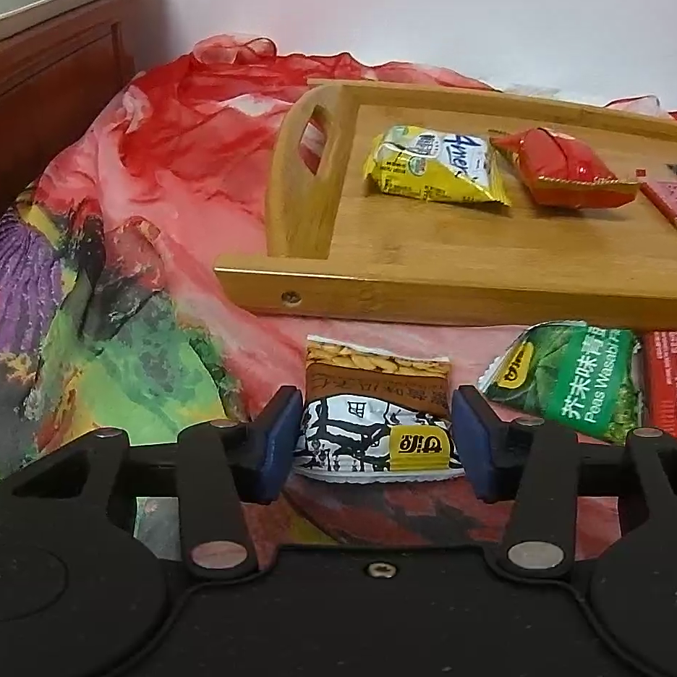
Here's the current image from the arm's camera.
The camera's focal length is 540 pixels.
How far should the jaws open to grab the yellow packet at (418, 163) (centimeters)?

Maybe 7.5 centimetres.

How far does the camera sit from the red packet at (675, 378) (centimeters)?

The depth is 18.9 centimetres.

